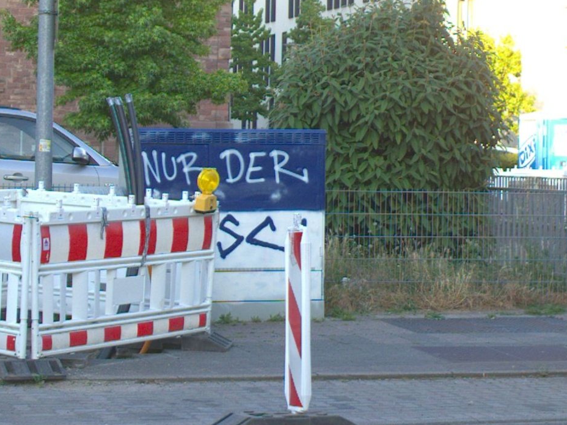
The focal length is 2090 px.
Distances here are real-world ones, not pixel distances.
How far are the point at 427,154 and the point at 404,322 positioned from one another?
3585 mm

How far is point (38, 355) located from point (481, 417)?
10.2 ft

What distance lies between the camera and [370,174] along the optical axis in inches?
800

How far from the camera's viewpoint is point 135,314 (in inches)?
582

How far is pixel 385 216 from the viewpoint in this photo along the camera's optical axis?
2050 cm

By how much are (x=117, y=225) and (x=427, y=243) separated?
6.47 m

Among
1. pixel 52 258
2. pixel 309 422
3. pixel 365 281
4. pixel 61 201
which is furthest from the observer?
pixel 365 281

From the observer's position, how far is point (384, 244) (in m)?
20.9

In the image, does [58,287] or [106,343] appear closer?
[58,287]

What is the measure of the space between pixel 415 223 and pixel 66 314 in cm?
728

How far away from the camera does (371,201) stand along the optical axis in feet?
67.2

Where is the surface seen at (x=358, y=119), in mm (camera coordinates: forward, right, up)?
(20381, 727, 894)

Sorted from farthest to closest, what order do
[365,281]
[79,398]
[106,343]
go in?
1. [365,281]
2. [106,343]
3. [79,398]

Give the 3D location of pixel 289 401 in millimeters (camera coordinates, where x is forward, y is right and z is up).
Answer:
(13243, 39, -1183)

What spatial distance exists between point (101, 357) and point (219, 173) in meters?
1.70

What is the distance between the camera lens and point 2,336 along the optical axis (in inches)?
558

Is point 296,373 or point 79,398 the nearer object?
point 79,398

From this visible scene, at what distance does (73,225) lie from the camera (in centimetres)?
1422

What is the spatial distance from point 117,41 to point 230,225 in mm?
31585

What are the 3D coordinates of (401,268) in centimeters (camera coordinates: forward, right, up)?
(1897, 106, -51)

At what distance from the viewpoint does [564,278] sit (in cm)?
1949

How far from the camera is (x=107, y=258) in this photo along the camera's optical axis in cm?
1449
